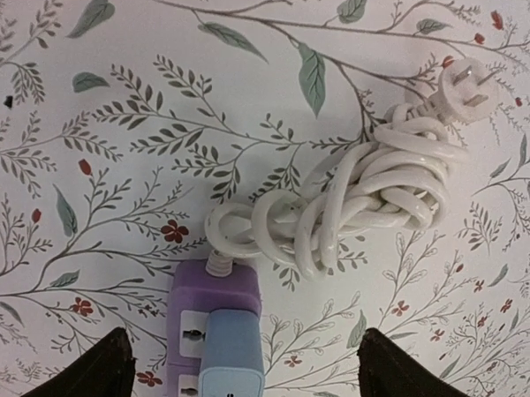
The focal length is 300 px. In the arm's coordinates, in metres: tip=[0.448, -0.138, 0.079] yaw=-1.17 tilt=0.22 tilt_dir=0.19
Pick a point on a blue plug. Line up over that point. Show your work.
Blue plug: at (232, 375)
Spot straight below the gripper: (239, 255)
Error right in the image ≈ -0.005 m
Error up in the image ≈ -0.022 m
Image right, in the arm's axes = (cos(yaw), sin(yaw)) = (cos(-1.17), sin(-1.17)) = (0.390, -0.921)
Image up, in the arm's axes = (-sin(yaw), cos(yaw)) = (0.921, 0.390)
Move = error right · image right + error up · image up = -0.005 · (0.390, -0.921) + (-0.022) · (0.921, 0.390) = (-0.022, -0.004) m
New position = tip + move = (0.448, -0.138) + (-0.022, -0.004) = (0.426, -0.142) m
Distance to move = √((-0.022)² + (-0.004)²) = 0.022 m
Lined up before moving (within 0.02 m)? 0.022 ≥ 0.02, so no
